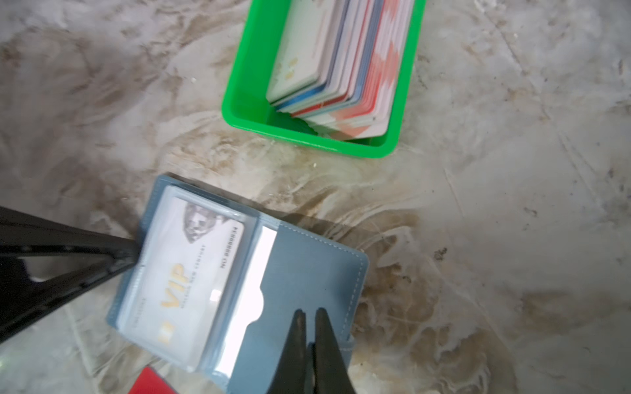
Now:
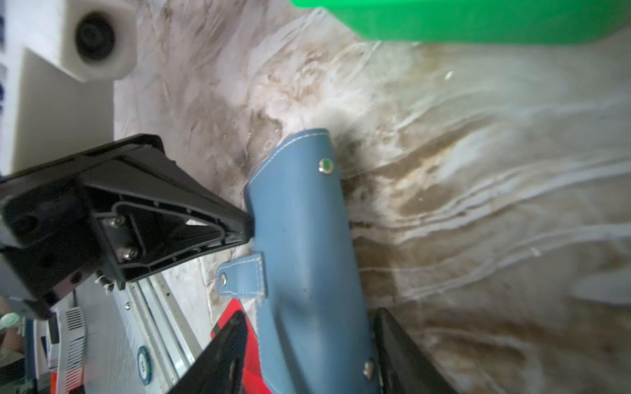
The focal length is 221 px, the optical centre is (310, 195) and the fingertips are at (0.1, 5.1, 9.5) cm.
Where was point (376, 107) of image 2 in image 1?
[277, 179]
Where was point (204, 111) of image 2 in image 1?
[87, 172]
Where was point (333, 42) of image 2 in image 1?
[242, 133]
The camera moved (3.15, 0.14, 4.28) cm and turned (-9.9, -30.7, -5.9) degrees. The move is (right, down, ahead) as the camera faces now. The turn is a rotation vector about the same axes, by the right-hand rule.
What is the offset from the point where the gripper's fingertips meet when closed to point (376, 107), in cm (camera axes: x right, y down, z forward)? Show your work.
Match in image 1: (277, 179)
Lens distortion: small, but non-square pixels can throw off triangulation
Depth ≈ 9.9 cm
Right of the camera ≈ 2.9 cm
Down from the camera ≈ -3.7 cm
Offset = (right, down, depth) - fingertips = (2.9, -3.7, 9.9) - (0.1, 5.1, 9.5) = (2.8, -8.8, 0.4) cm
Between the fingers? no
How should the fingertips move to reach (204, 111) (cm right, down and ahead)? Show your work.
Match in image 1: (87, 172)
Lens distortion: small
Without the rotation = (87, 172) rotated by (9.9, 30.7, 5.9) degrees = (253, 131)
Parallax in x = 253 - 204 = 49 px
Pixels from centre = 253 - 310 = -57 px
Depth = (focal length × move right - pixels from centre × move ahead) / parallax = (221 × 3.15 - (-57) × 4.28) / 49 = (696.15 - (-243.96)) / 49 = 940.11 / 49 = 19.2 cm
Right of the camera ≈ -9.2 cm
Down from the camera ≈ -6.8 cm
Offset = (right, down, depth) - fingertips = (-9.2, -6.8, 19.2) - (0.1, 5.1, 9.5) = (-9.3, -11.9, 9.7) cm
Between the fingers? no
